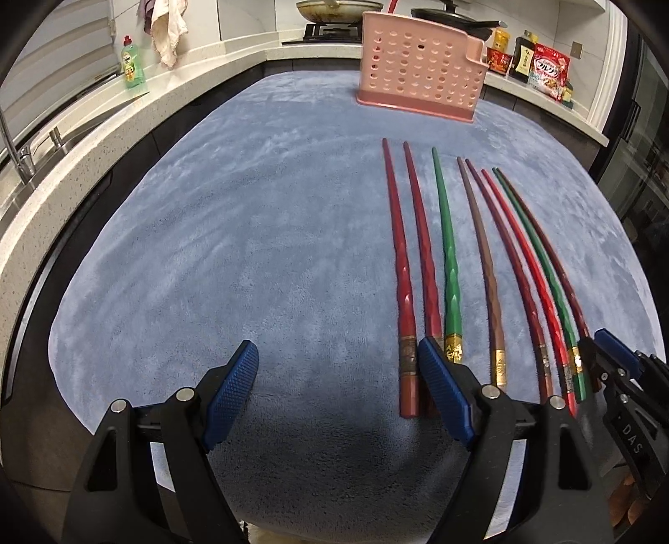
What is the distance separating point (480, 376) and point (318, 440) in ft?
0.28

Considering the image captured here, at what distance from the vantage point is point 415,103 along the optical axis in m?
0.30

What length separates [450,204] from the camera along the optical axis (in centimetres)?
18.4

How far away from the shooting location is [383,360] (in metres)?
0.12

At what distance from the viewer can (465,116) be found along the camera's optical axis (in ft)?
1.00

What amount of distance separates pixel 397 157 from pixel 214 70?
42.8 cm

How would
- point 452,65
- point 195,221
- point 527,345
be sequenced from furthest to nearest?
point 452,65 > point 195,221 > point 527,345

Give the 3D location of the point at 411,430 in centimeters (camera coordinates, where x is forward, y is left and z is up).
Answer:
(9.7, -3.5, -7.3)

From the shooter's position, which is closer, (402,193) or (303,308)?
(303,308)

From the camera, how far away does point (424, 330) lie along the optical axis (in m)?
0.13

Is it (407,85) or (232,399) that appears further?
(407,85)

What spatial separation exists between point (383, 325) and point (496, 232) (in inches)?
4.89

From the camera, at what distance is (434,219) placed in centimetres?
17.3

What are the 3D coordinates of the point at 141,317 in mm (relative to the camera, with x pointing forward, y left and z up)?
(124, 119, -28)

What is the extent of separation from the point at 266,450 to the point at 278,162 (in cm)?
21.1

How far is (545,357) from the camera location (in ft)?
0.36

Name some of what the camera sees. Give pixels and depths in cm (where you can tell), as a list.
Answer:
- white counter (104, 142)
- blue mat (208, 250): 15.2 cm
- pink holder (420, 75): 25.9 cm
- sink tap (25, 167)

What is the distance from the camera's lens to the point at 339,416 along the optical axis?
0.334 feet
